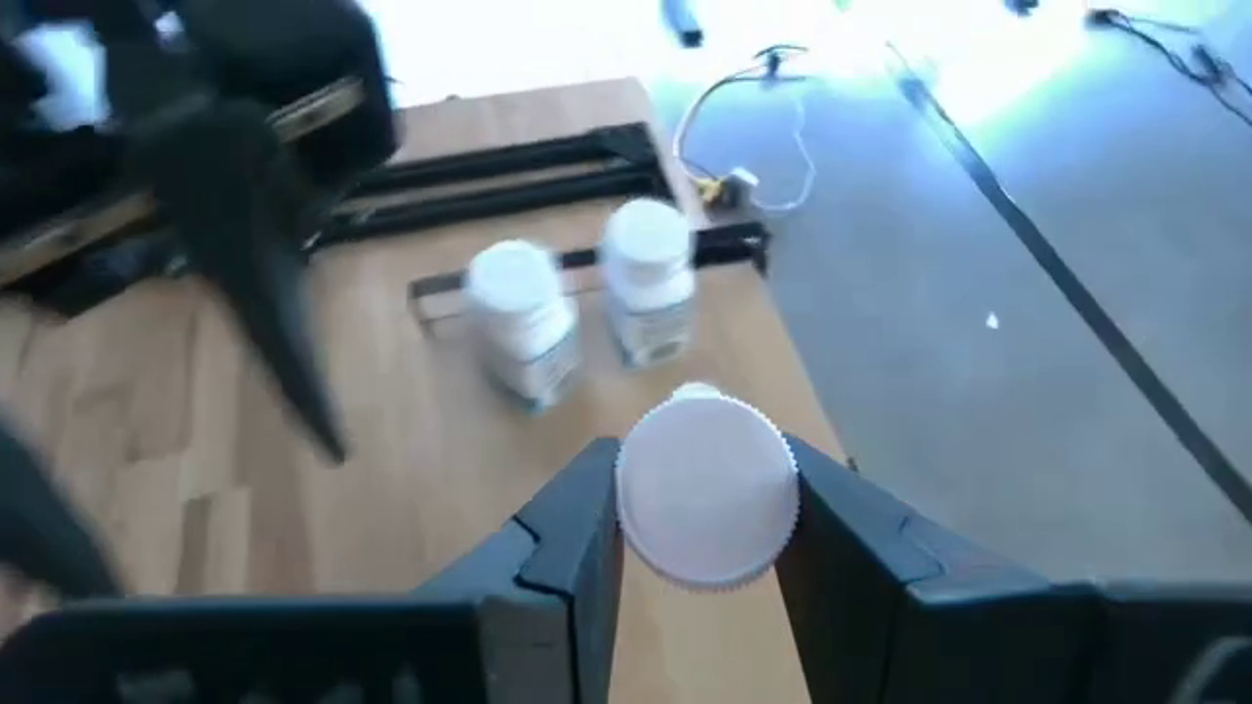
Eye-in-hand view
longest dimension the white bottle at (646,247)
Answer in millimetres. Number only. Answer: 82
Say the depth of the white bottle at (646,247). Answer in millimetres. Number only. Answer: 290
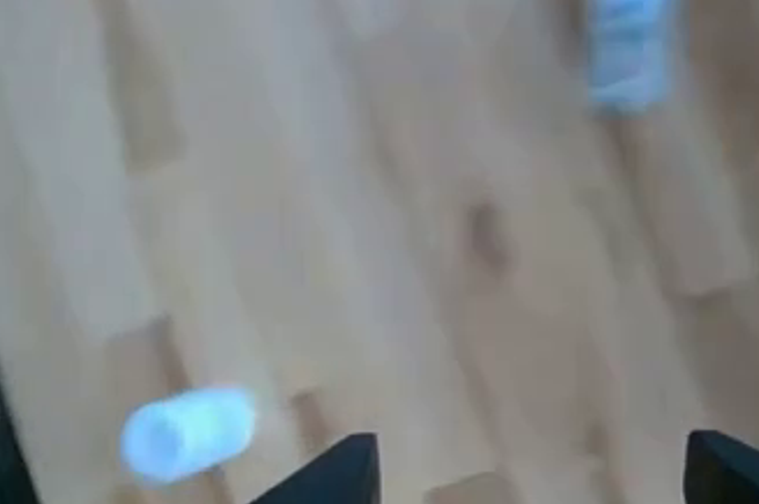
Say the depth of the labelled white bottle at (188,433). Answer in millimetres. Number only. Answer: 295
